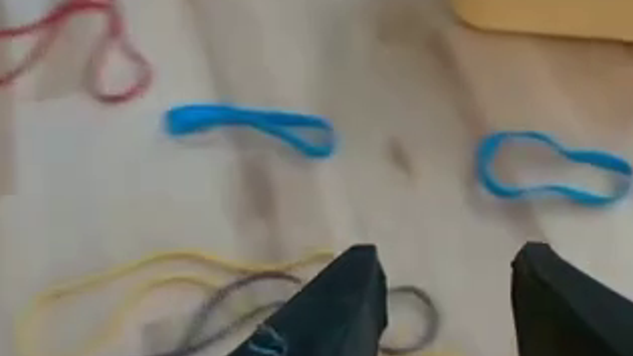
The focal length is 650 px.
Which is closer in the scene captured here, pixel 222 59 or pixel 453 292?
pixel 453 292

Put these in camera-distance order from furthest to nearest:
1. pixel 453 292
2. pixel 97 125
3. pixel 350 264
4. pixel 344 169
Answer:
pixel 97 125
pixel 344 169
pixel 453 292
pixel 350 264

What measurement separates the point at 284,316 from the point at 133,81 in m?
0.28

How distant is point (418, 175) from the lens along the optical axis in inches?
11.90

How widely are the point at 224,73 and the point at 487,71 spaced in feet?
0.44

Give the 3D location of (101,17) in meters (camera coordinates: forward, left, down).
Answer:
(0.364, 0.114, -0.086)

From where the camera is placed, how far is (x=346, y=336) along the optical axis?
73mm

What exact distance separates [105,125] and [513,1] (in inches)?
8.16

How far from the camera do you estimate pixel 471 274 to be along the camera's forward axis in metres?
0.28

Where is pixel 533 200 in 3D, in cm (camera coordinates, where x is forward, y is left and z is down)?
(29.1, -10.0, 1.0)

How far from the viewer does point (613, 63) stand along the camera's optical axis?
32.6cm

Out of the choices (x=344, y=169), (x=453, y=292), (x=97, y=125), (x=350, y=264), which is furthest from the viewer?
(x=97, y=125)

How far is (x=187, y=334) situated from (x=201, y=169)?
77 mm

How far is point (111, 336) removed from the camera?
27.6 centimetres

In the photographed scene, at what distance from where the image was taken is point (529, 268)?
0.306 feet

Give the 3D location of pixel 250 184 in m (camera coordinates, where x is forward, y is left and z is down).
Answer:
(0.307, 0.029, 0.003)

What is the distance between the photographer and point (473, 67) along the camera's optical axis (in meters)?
0.33

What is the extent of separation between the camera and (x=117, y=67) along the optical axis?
0.35m

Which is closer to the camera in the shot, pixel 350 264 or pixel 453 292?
pixel 350 264

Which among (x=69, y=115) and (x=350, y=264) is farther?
(x=69, y=115)

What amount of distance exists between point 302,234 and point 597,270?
130mm

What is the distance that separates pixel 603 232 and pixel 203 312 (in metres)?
0.18

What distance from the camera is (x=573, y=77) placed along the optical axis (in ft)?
1.06
